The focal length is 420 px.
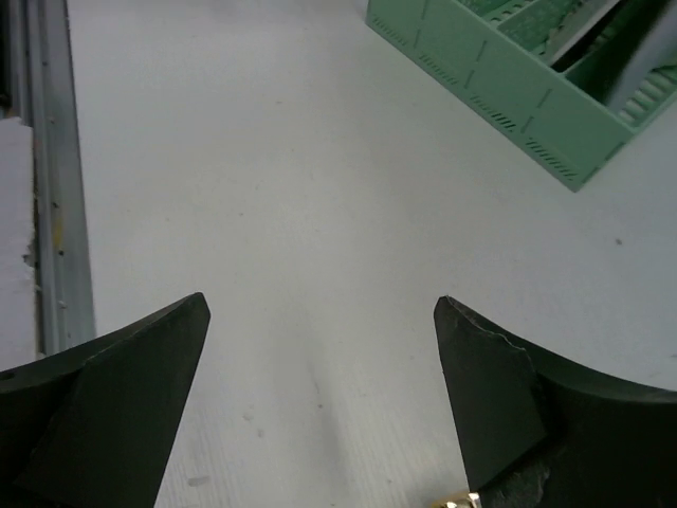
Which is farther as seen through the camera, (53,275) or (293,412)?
(53,275)

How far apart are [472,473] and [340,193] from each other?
31.9 centimetres

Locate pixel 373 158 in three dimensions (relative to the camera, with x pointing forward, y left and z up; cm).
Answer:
(42.5, -3.6, 10.5)

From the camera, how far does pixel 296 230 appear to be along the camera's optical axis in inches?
15.03

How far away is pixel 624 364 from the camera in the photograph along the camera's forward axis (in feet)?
1.151

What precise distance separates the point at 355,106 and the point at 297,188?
0.127 meters

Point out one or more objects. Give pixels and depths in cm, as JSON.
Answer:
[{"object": "metal rail", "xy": [53, 191], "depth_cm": 38.4}]

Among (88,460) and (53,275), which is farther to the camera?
(53,275)

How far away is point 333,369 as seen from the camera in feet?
1.082

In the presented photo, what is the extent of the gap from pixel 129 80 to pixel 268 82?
149 mm

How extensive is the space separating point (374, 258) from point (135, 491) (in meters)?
0.294

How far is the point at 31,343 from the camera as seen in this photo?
317mm

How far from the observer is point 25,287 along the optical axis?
336 millimetres

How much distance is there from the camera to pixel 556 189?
0.426m

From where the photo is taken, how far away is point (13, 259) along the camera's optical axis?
0.345 metres

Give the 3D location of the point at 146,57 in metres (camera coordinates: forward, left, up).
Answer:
(0.462, 0.217, 0.228)

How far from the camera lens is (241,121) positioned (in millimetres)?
432

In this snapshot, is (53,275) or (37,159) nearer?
(53,275)
